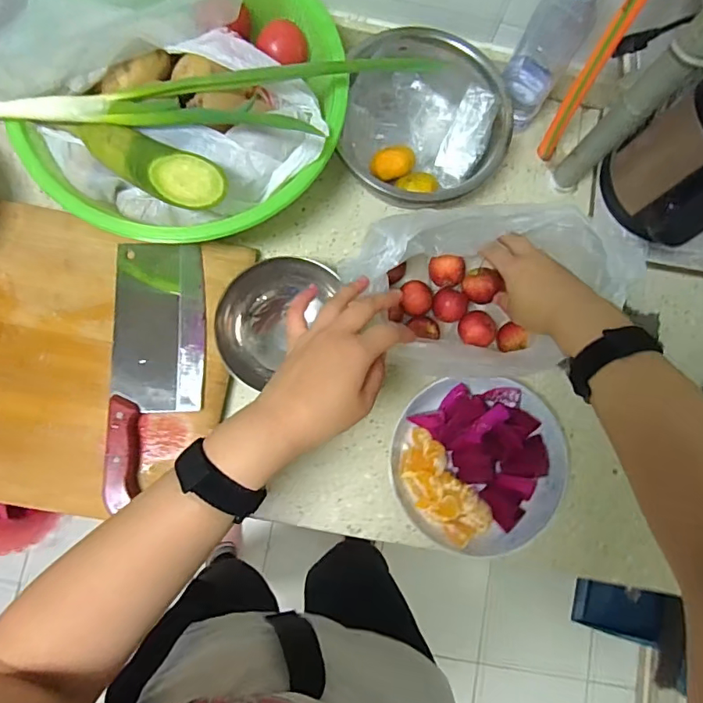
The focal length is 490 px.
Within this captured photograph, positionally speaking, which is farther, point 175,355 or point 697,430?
point 175,355

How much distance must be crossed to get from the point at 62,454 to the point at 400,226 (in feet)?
1.398

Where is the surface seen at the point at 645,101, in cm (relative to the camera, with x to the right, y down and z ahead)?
(27.8, -23.7, 46.8)

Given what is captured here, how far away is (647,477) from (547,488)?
22.9 cm

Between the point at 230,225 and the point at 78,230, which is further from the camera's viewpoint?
the point at 78,230

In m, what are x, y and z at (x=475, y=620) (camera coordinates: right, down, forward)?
(0.334, 0.726, 1.334)

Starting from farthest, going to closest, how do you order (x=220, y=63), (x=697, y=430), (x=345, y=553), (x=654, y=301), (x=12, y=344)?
(x=345, y=553) → (x=654, y=301) → (x=12, y=344) → (x=220, y=63) → (x=697, y=430)

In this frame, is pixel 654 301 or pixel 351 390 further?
pixel 654 301

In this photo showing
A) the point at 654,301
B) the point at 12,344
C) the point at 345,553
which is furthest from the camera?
the point at 345,553

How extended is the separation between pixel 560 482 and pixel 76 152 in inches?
24.17

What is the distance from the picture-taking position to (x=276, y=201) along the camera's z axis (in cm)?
48.9

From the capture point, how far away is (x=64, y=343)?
0.541 meters

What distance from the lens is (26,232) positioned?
0.554 meters

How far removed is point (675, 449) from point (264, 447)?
267mm

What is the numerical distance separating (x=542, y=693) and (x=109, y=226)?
1.517 metres

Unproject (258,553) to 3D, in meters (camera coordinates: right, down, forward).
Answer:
(-0.247, 0.538, 1.318)

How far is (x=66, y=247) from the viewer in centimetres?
55.3

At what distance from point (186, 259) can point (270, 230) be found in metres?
0.105

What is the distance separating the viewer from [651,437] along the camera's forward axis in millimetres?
334

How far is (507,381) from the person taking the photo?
1.825 ft

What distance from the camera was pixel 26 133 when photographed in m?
0.482

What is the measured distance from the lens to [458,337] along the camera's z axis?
0.577 m

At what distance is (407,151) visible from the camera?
1.867 ft
